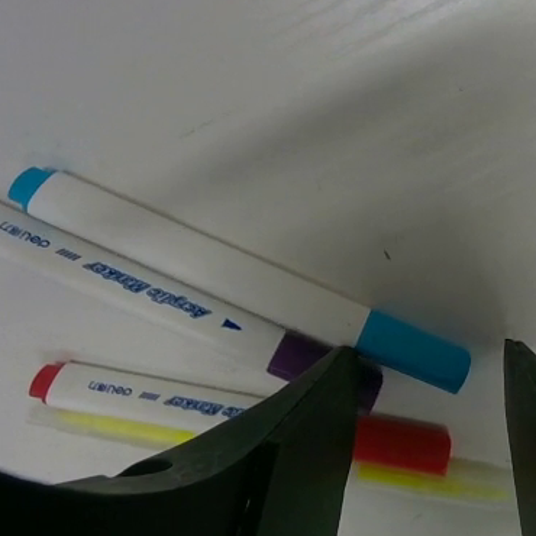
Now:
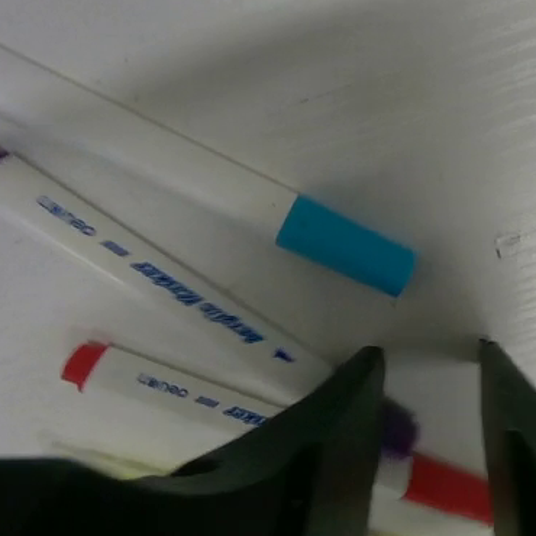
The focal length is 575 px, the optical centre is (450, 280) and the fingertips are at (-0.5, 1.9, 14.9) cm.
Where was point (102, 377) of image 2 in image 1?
[58, 389]
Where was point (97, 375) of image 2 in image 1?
[55, 388]
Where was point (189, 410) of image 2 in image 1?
[131, 405]
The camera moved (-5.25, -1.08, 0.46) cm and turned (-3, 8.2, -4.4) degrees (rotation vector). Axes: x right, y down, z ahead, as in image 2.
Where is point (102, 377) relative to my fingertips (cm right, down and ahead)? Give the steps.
Same point in image 1: (58, 389)
Lens distortion: small
Without the rotation = (58, 389) rotated by (3, -8.2, 4.4) degrees = (-80, 332)
Shift in x = -80 − 102 = -182 px
Pixels from centre = -80 − 450 = -530 px
Depth = (focal length × move right − pixels from centre × move ahead) / shift = (575 × (-5.25) − (-530) × 0.46) / (-182) = (-3018.75 − (-243.8)) / (-182) = -2774.95 / (-182) = 15.2 cm
Right of the camera = (x − centre x) × depth / focal length = (102 − 450) × 15.2 / 575 = -9.2 cm
Down from the camera = (y − centre y) × depth / focal length = (377 − 280) × 15.2 / 575 = 2.6 cm
Offset = (right, down, depth) − fingertips = (-9.2, 2.6, 15.2) − (-0.5, 1.9, 14.9) = (-8.7, 0.7, 0.3) cm
If I closed now, would that point be between the fingertips? no
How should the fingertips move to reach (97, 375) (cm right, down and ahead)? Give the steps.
Same point in image 1: (55, 388)
Lens distortion: small
Without the rotation = (55, 388) rotated by (3, -8.2, 4.4) degrees = (-84, 331)
Shift in x = -84 − 97 = -181 px
Pixels from centre = -84 − 450 = -534 px
Depth = (focal length × move right − pixels from centre × move ahead) / shift = (575 × (-5.25) − (-534) × 0.46) / (-181) = (-3018.75 − (-245.64)) / (-181) = -2773.11 / (-181) = 15.3 cm
Right of the camera = (x − centre x) × depth / focal length = (97 − 450) × 15.3 / 575 = -9.4 cm
Down from the camera = (y − centre y) × depth / focal length = (375 − 280) × 15.3 / 575 = 2.5 cm
Offset = (right, down, depth) − fingertips = (-9.4, 2.5, 15.3) − (-0.5, 1.9, 14.9) = (-8.9, 0.6, 0.4) cm
If I closed now, would that point be between the fingertips? no
